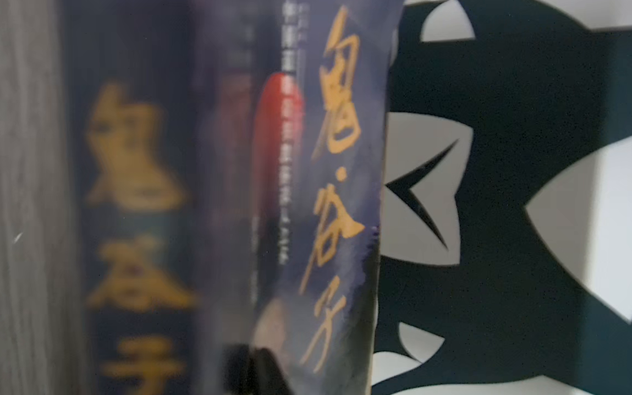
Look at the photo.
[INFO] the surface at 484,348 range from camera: 14.2 inches
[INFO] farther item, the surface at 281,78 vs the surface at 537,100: The surface at 537,100
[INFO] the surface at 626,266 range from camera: 12.2 inches
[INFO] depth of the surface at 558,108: 12.0 inches
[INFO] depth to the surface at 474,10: 12.3 inches
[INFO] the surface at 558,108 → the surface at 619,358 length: 6.3 inches
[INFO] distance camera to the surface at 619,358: 12.7 inches
